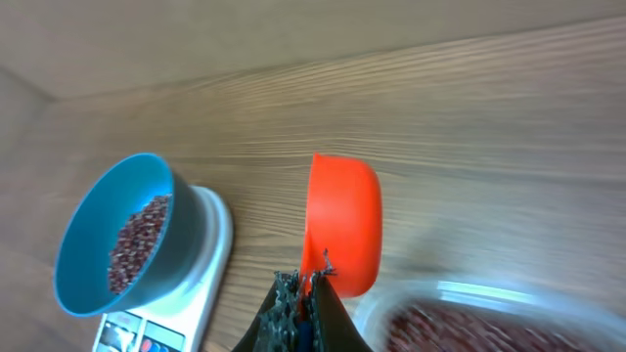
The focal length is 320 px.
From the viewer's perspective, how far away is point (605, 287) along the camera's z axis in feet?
0.691

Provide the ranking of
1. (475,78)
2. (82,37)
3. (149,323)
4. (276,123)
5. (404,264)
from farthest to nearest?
(82,37), (276,123), (149,323), (475,78), (404,264)

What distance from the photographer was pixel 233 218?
389mm

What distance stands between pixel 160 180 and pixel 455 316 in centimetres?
33.7

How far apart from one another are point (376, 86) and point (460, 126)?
11.5 centimetres

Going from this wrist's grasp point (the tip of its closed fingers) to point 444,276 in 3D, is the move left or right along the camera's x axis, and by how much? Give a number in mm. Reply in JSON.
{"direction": "right", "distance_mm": 109}

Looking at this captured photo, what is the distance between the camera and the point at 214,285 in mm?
338

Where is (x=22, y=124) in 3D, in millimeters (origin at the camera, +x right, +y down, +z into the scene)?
(-784, -136, 858)

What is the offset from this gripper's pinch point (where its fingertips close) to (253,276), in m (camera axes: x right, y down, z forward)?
(-0.060, 0.074, 0.244)

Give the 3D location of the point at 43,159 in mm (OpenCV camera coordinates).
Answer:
(-635, -35, 748)

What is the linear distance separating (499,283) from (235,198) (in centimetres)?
29.5

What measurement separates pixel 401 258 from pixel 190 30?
43.4 cm

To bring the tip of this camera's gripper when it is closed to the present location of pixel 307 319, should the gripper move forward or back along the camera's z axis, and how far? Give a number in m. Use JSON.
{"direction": "back", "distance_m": 0.023}

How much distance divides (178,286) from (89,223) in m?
0.143

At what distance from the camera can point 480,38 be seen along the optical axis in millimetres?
343

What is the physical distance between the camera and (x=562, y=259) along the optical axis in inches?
8.95

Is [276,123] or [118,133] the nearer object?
[276,123]

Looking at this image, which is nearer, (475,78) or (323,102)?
(475,78)

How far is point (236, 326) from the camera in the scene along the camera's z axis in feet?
1.054

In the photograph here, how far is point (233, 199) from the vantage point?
403 millimetres

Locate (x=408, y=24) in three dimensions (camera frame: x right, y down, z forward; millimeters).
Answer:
(112, -171, 360)

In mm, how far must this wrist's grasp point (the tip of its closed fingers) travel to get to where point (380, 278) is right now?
202

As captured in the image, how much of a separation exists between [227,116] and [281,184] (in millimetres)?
176

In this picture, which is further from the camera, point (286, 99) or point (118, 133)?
point (118, 133)

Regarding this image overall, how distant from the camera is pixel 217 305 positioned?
0.343 meters

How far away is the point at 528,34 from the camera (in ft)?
1.050

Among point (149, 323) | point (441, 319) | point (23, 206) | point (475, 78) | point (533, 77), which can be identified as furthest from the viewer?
point (23, 206)
